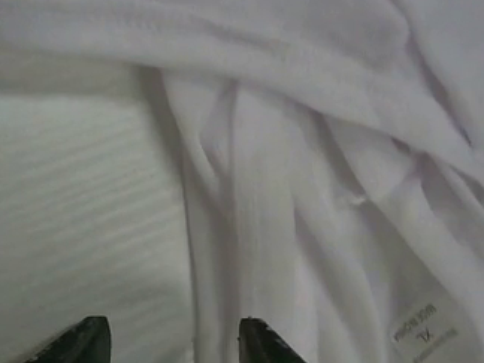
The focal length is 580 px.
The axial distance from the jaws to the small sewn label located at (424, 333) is 0.03 metres.
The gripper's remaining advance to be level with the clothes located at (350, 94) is 0.06 metres.
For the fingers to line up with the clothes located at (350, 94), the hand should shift 0.05 metres right.
